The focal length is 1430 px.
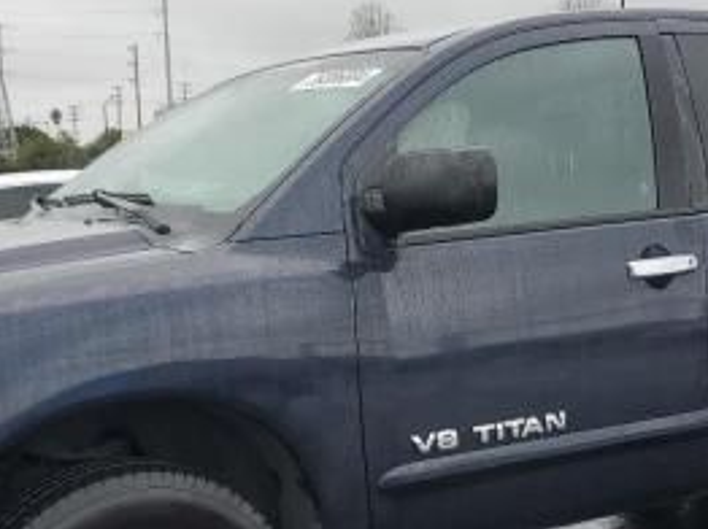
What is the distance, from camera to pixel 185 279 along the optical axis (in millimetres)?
3362

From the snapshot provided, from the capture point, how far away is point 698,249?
4078 mm

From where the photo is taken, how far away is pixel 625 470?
155 inches

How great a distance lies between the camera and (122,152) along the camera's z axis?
15.4 feet

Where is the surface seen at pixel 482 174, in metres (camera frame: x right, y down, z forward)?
(0.31, -0.22, 3.47)

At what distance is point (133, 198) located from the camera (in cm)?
400

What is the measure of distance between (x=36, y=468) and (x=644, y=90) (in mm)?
2072

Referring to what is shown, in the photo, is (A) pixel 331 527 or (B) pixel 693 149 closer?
(A) pixel 331 527

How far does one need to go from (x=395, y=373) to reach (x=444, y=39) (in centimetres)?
100

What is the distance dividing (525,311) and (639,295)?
15.5 inches

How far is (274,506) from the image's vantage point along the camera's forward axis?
366 cm

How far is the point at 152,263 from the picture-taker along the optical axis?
3371mm

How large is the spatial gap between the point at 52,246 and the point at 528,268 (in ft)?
3.99

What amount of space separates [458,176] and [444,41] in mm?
664

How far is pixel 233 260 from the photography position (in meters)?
3.44

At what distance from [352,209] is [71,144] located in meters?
45.2

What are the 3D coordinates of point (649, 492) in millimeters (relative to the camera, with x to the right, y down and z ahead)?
(849, 653, 4026)

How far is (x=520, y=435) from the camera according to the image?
373cm

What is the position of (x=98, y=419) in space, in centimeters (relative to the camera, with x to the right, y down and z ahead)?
(-60, 36, 336)

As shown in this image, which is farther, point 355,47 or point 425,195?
point 355,47

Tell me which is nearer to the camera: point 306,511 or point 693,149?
point 306,511
